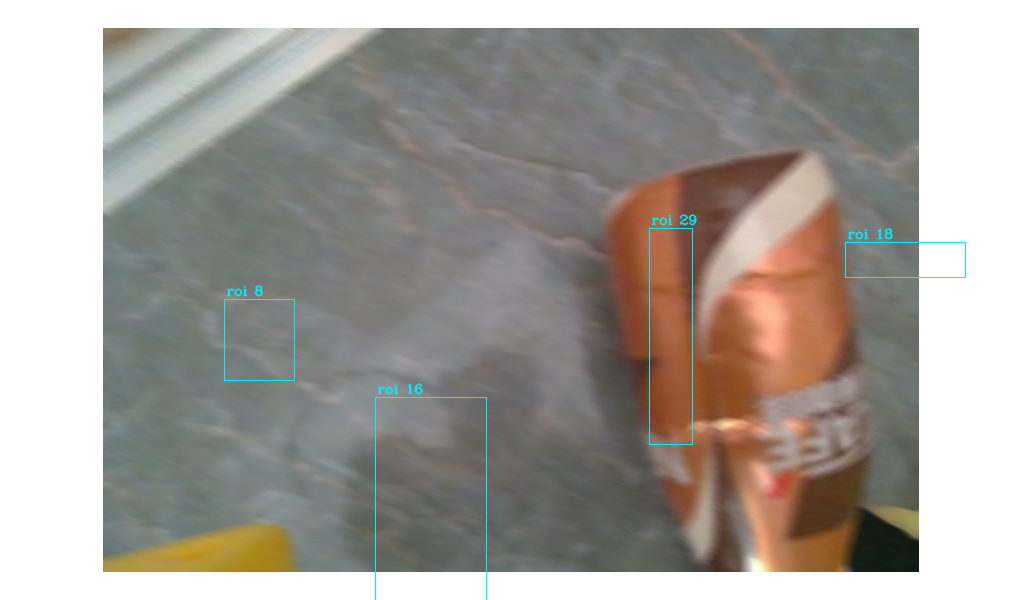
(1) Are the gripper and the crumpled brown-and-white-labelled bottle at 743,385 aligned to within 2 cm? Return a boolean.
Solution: false
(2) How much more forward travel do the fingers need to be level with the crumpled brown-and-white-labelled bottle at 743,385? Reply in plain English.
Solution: Still 4.3 cm.
